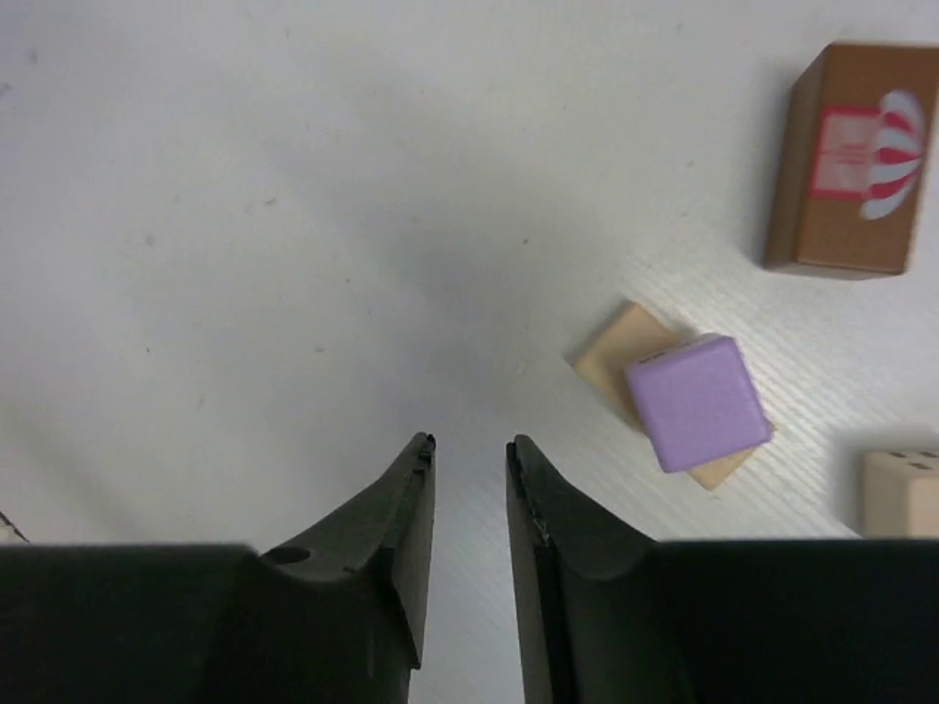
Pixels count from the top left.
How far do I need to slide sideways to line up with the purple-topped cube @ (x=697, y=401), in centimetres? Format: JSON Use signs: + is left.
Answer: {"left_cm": -6.1}
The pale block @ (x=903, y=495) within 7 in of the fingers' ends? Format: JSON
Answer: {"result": true}
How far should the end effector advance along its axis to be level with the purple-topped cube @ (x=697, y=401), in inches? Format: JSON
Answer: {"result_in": 0.5}
